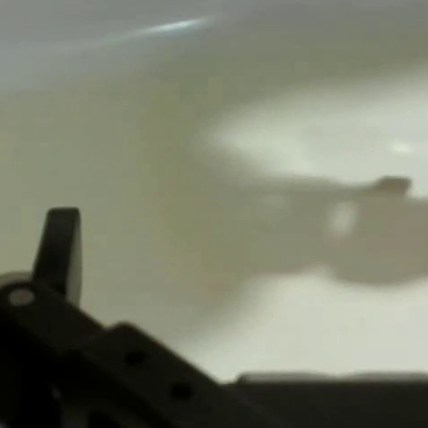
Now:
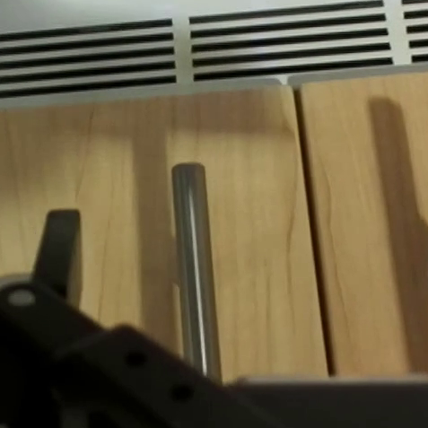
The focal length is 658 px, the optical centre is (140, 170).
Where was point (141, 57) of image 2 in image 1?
out of view
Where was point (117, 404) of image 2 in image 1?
on the gripper
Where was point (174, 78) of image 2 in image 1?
out of view
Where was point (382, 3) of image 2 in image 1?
out of view
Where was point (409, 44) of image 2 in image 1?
out of view
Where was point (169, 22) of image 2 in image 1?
out of view
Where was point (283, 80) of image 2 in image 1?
out of view
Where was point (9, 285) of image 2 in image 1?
on the gripper
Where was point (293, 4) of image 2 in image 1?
out of view
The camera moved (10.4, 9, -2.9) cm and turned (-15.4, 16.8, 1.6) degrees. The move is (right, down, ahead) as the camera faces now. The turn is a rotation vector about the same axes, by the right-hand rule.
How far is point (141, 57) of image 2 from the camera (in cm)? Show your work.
Match in image 1: out of view, so can't triangulate
Depth: about 27.4 cm
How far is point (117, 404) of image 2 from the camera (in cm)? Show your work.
Match in image 1: it moves with the camera, so can't triangulate
Depth: about 8.5 cm
